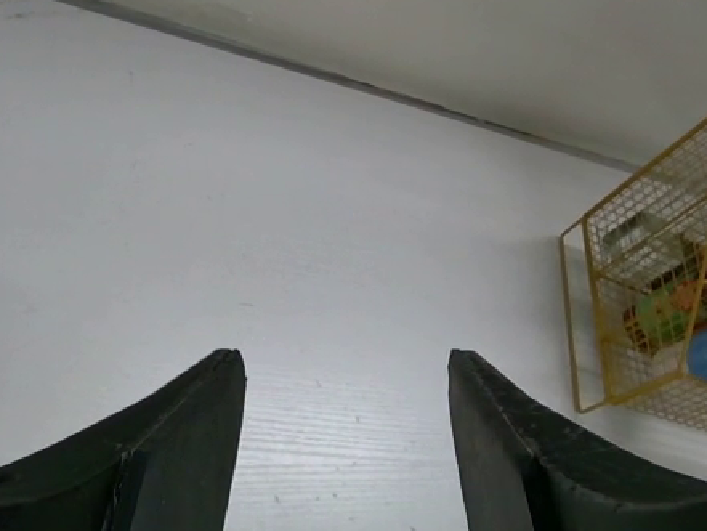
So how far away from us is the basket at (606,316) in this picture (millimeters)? 654 millimeters from the camera.
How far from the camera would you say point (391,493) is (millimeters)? I'd estimate 458 millimeters.
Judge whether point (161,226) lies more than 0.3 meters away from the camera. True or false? True
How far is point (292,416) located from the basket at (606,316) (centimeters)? Straight line: 37.5 centimeters.
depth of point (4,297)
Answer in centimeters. Looks like 41.2 centimeters.
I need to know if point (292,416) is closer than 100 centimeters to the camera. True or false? True
